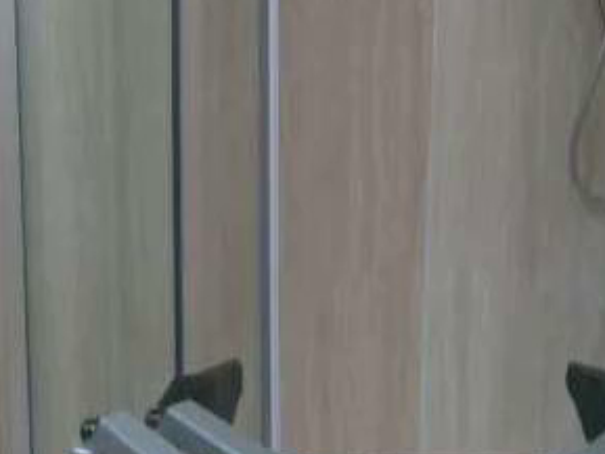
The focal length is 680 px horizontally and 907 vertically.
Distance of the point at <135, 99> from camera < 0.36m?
no
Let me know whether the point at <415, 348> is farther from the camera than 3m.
no
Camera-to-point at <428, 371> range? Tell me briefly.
Depth: 1.45m.
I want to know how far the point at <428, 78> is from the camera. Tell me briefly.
It's roughly 1.38m from the lens.
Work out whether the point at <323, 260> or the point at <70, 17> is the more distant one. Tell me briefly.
the point at <323, 260>
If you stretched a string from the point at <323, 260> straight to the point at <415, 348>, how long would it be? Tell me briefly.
About 0.32m.
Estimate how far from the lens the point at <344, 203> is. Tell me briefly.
Roughly 1.28m from the viewpoint.
